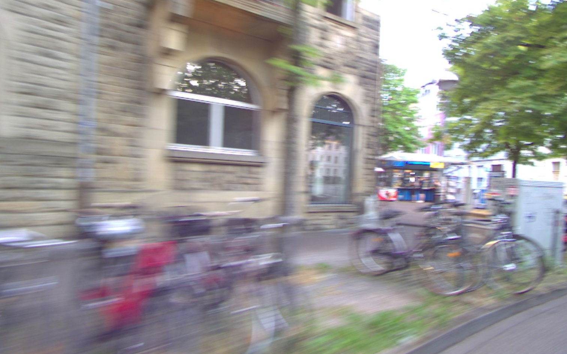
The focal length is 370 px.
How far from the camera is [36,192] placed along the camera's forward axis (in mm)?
5714

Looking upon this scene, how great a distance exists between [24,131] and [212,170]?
338cm

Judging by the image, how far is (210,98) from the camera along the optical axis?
8.01 m

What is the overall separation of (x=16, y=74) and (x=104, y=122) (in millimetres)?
1455

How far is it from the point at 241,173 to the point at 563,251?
6.37 metres

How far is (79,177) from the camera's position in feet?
20.6

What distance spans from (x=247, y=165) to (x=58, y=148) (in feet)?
12.2

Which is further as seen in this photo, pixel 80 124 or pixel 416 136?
pixel 416 136

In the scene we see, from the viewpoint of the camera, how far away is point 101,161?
651 centimetres

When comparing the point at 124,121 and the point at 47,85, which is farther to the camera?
the point at 124,121

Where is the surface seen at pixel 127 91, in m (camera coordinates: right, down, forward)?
(-2.88, -1.52, 6.77)

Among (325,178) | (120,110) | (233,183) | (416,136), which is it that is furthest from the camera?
(416,136)

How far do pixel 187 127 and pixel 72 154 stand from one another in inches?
248

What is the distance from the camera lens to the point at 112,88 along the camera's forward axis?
6610mm

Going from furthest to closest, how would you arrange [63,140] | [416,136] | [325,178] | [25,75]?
[416,136], [325,178], [63,140], [25,75]

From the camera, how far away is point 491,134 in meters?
19.4

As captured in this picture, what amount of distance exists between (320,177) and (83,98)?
37.2 feet

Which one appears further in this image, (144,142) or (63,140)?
(144,142)

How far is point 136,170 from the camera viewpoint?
687 centimetres

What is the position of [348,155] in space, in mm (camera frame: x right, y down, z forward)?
(1817, -568, 10552)

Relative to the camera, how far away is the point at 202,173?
25.0 ft

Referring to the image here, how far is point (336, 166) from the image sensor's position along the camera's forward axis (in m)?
13.3

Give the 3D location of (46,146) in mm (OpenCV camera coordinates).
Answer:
(-3829, -482, 5834)
